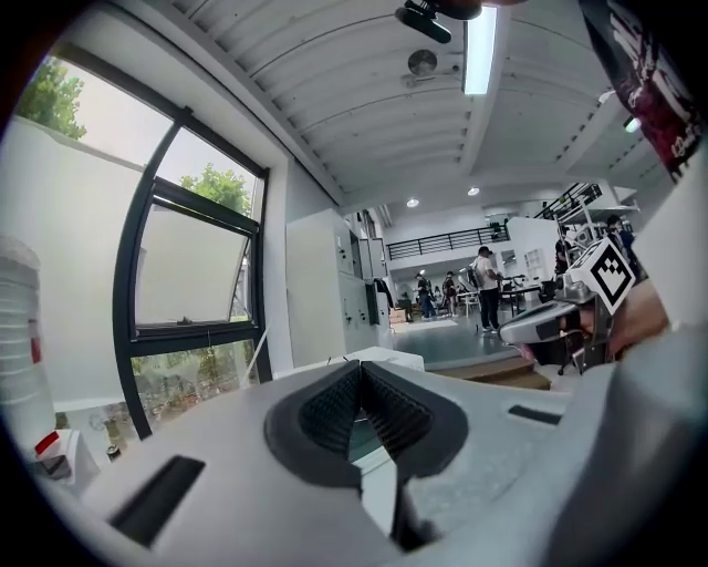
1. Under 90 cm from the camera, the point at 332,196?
no
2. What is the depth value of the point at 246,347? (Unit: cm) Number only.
115.4
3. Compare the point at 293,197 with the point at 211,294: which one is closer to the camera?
point at 211,294
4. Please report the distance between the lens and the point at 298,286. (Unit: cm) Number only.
111.4
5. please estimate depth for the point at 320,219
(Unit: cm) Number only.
111.4
